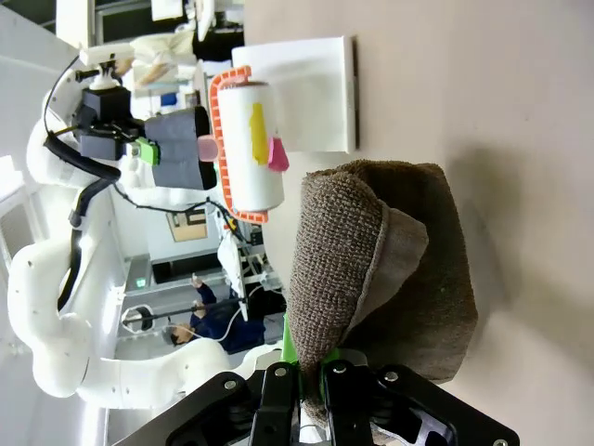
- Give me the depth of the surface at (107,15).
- About 3794 millimetres
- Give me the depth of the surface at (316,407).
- About 108 millimetres
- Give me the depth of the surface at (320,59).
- About 276 millimetres
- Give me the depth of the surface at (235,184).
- About 279 millimetres
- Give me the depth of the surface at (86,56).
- About 329 millimetres
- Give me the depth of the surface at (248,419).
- About 94 millimetres
